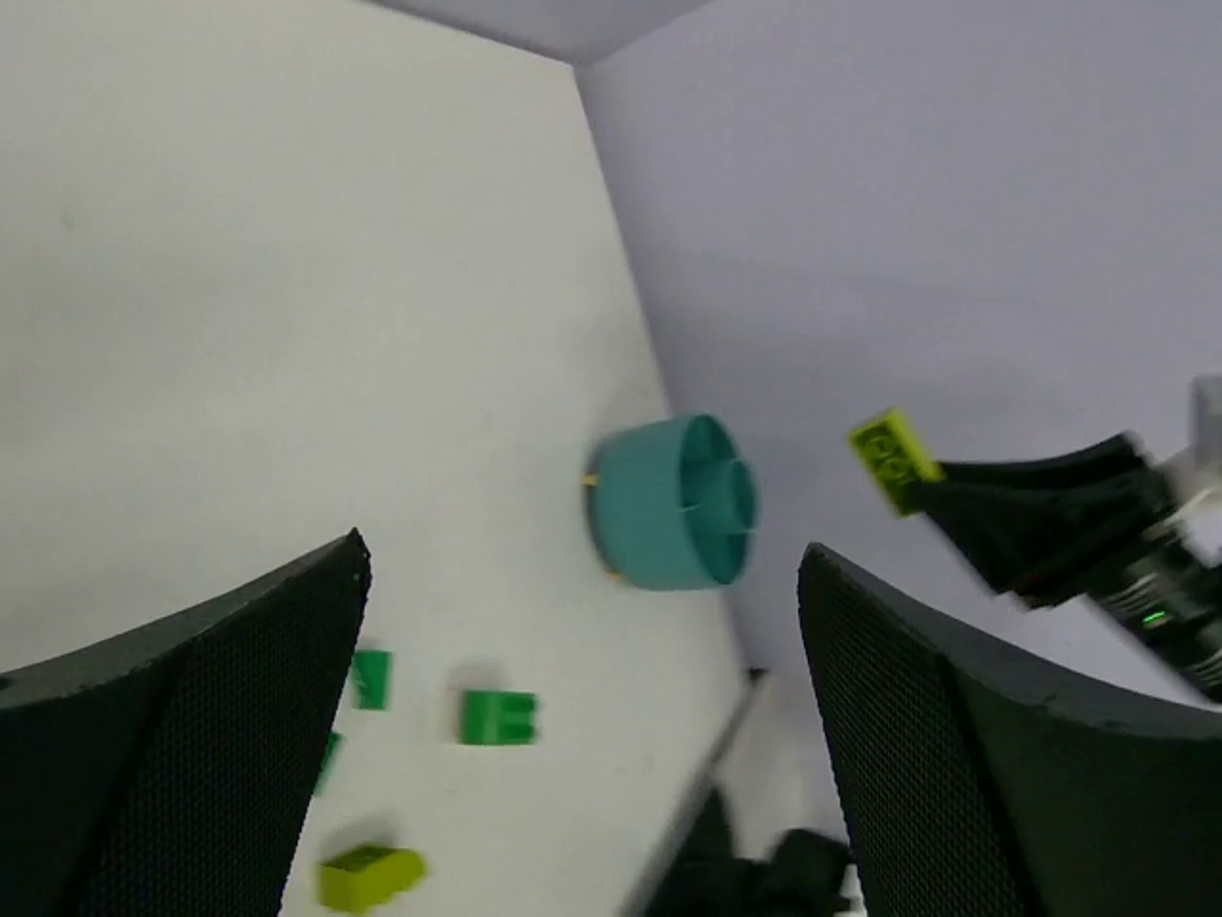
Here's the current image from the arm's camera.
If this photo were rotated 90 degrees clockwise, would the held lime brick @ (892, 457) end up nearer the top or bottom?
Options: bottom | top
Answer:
bottom
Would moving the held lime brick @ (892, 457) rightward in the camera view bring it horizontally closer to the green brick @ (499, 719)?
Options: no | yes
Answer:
no
